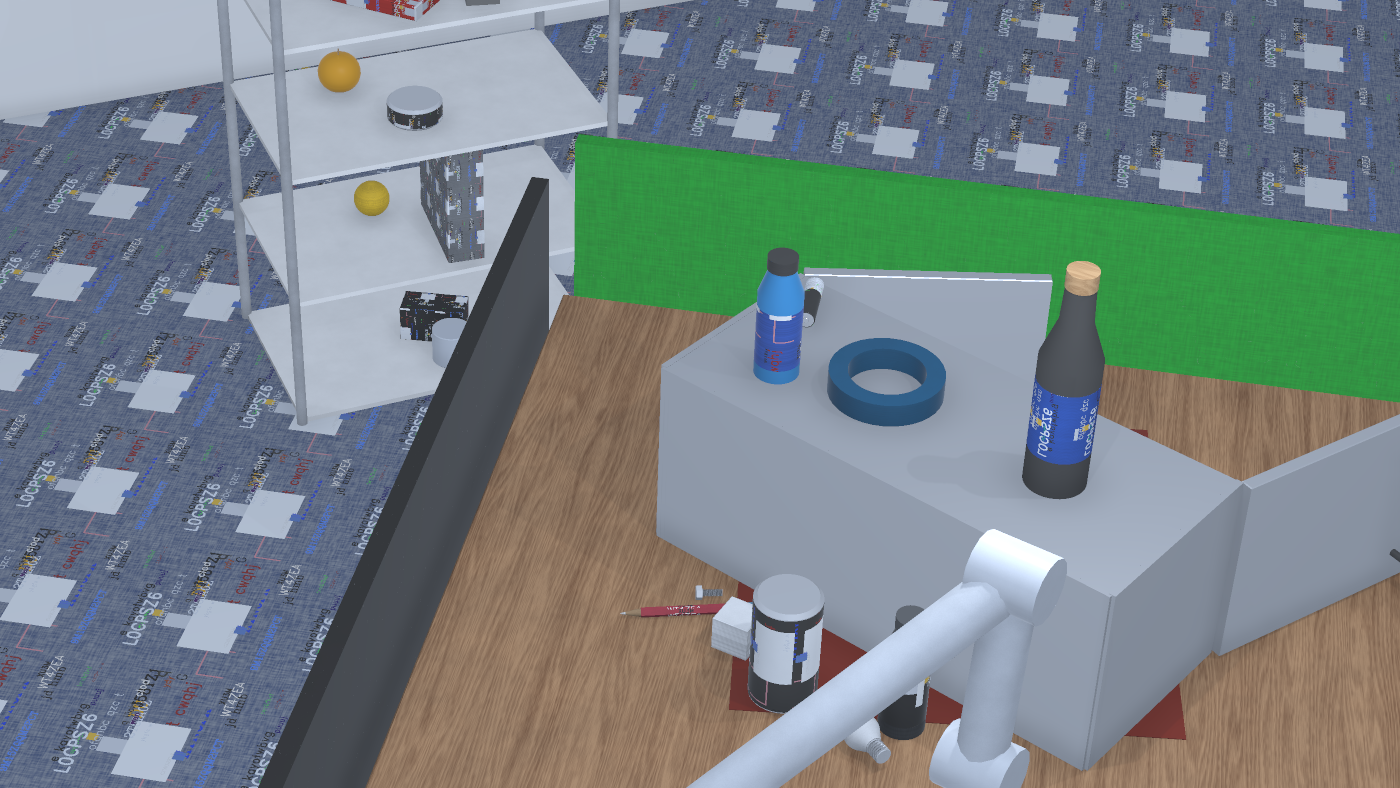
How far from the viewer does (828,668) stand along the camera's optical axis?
2584 millimetres

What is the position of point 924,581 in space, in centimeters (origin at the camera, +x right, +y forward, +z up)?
(20.9, 250.7, -17.4)

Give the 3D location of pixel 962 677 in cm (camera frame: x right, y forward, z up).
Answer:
(24.6, 253.2, -26.6)

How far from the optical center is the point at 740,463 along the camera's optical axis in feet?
8.54

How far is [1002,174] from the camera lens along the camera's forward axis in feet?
16.11

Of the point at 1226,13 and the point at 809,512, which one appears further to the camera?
the point at 1226,13

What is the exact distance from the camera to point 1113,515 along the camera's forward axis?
96.60 inches

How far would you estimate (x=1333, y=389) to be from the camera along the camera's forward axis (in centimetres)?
310.7

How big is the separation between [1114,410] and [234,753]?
1355 millimetres

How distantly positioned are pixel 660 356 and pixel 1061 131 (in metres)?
2.21

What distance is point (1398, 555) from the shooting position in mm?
2689

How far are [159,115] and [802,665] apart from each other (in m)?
2.82

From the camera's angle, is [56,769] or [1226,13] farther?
[1226,13]

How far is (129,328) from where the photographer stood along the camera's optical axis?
4.42 meters

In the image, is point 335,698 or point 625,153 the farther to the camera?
point 625,153

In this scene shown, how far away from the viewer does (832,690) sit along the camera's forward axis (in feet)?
6.92

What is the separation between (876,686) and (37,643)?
6.560 feet

